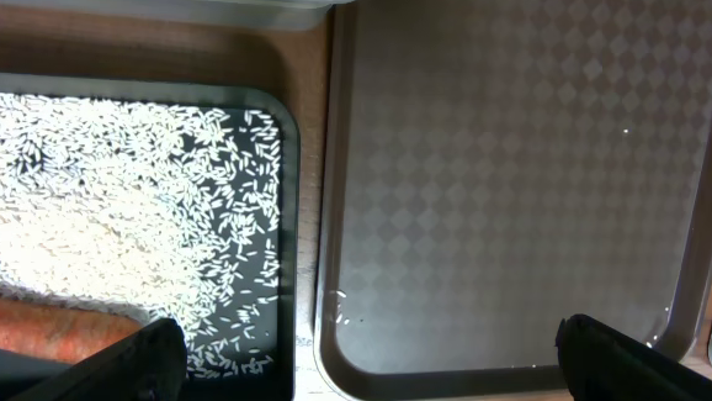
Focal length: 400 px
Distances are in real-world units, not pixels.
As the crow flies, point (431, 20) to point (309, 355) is 8.8 inches.
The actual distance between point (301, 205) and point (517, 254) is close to 6.1 inches.
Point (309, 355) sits 10.3 inches from the camera.
